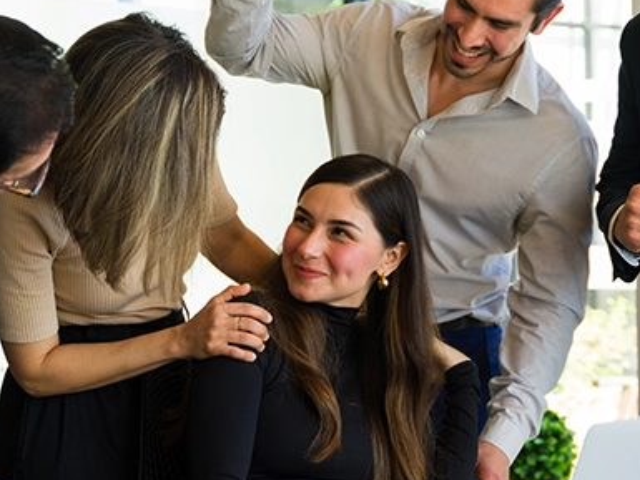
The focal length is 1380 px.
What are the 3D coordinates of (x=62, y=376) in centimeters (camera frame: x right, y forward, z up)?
(-41, 220, -22)

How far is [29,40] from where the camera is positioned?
5.72ft

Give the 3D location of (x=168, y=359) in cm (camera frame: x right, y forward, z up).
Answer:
(-24, 219, -19)

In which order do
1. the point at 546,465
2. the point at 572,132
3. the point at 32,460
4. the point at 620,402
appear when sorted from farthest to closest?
the point at 620,402 > the point at 546,465 > the point at 572,132 > the point at 32,460

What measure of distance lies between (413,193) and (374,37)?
435 millimetres

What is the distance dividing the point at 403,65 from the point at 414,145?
0.16 meters

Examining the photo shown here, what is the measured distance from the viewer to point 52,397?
2250 mm

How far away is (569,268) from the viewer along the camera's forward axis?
2.61m

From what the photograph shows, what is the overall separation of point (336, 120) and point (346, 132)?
0.12 feet

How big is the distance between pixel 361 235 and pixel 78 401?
557 millimetres

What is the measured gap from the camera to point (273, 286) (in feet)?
7.91

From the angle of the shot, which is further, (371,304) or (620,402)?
(620,402)

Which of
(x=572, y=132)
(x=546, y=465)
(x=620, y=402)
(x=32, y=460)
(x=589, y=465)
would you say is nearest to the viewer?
(x=589, y=465)

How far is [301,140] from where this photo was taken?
3.98 metres

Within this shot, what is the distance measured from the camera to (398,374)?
2365mm

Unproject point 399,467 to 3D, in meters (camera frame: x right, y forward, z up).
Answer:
(0.13, 2.29, -0.38)

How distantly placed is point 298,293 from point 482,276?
1.72 feet

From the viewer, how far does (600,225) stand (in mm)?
2414

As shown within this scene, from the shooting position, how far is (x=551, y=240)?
261 cm

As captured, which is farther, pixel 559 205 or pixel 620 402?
pixel 620 402

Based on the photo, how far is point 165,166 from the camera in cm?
219

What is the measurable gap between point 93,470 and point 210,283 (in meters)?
1.55

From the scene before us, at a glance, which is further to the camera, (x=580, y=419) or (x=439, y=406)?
(x=580, y=419)
